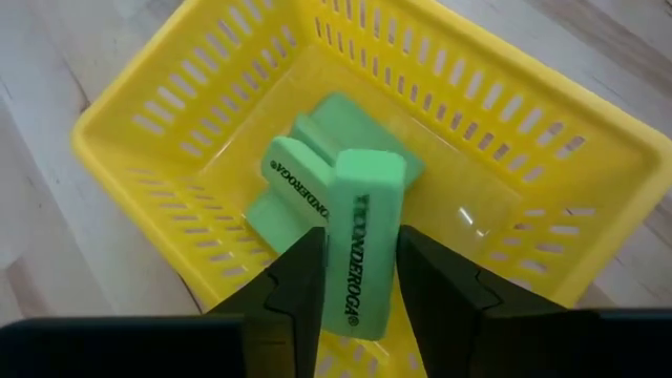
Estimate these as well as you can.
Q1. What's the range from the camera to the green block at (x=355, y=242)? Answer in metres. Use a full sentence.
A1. The distance between the lens and the green block at (x=355, y=242) is 0.099 metres.

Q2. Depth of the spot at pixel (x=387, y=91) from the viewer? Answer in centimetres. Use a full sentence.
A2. In camera coordinates, the spot at pixel (x=387, y=91) has a depth of 15.7 centimetres.

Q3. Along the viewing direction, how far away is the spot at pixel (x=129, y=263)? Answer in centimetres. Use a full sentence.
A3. The camera sees the spot at pixel (x=129, y=263) at a depth of 17.1 centimetres.

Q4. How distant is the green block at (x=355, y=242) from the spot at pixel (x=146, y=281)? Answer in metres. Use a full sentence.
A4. A straight line from the spot at pixel (x=146, y=281) to the green block at (x=355, y=242) would be 0.124 metres long.

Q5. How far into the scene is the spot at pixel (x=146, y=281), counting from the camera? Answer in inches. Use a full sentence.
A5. The depth of the spot at pixel (x=146, y=281) is 6.6 inches.

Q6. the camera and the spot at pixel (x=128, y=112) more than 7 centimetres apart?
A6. Yes.

